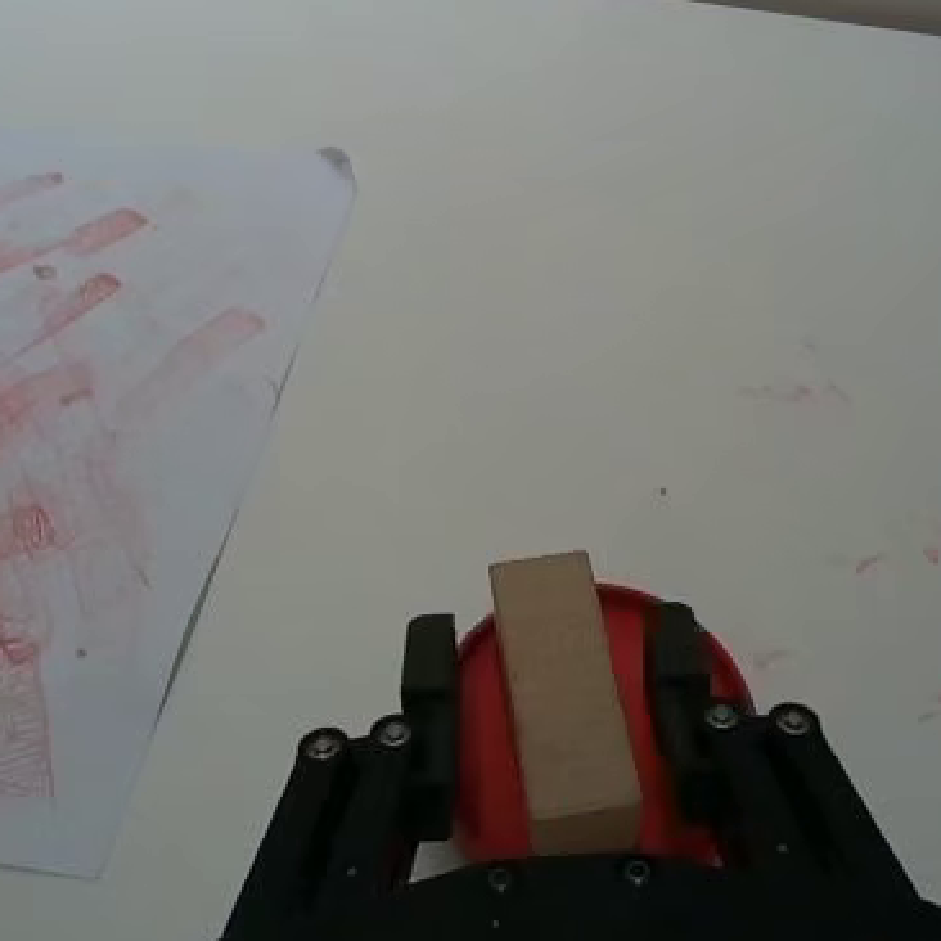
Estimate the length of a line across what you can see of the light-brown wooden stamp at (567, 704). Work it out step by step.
True span: about 1.7 cm
Edges: (511, 714), (618, 697)
Span in the image = sqrt((618 - 511)^2 + (714 - 697)^2) = 108 px
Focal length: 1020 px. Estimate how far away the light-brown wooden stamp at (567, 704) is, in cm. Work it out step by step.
Depth = focal length * true span / span in the image = 1020 * 1.7 / 108 = 16.1 cm
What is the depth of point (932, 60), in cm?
35.6
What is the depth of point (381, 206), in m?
0.310
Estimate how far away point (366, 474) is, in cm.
24.9
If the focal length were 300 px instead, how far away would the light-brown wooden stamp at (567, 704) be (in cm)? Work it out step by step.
Depth = focal length * true span / span in the image = 300 * 1.7 / 108 = 4.7 cm
